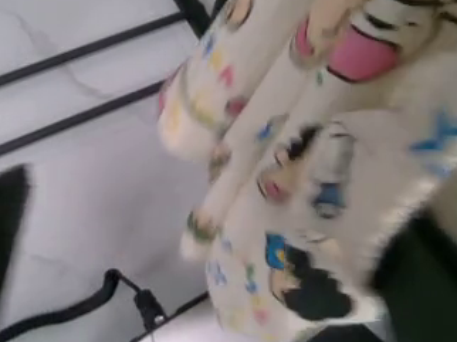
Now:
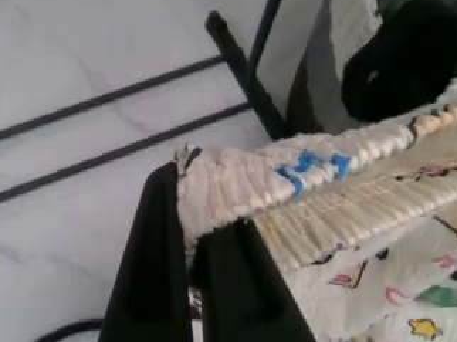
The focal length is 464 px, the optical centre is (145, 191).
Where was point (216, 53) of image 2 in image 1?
[175, 10]
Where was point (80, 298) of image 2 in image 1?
[33, 289]
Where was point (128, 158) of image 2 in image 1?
[84, 126]
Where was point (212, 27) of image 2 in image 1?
out of view
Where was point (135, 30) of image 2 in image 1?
out of view
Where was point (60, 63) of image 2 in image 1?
out of view
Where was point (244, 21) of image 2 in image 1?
out of view
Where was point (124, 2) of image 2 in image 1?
out of view
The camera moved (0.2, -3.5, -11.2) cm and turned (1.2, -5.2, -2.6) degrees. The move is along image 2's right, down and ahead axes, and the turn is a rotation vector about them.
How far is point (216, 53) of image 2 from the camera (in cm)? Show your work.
Same point in image 1: (175, 10)
Lens distortion: small
Without the rotation = (175, 10) rotated by (-1.2, 5.2, 2.6) degrees = (225, 22)
Disparity in y = 22 - 53 = -31 px
Pixels from centre = 22 - 191 = -169 px
Depth = (focal length * move down - pixels from centre * move ahead) / disparity = (464 * (-3.5) - (-169) * (-11.2)) / (-31) = (-1624 - 1892.8) / (-31) = -3516.8 / (-31) = 113.4 cm
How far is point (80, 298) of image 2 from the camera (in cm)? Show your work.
Same point in image 1: (33, 289)
Lens distortion: small
Without the rotation = (33, 289) rotated by (-1.2, 5.2, 2.6) degrees = (72, 293)
Disparity in x = 72 - 80 = -8 px, too small to triangulate
Depth: about 90.2 cm
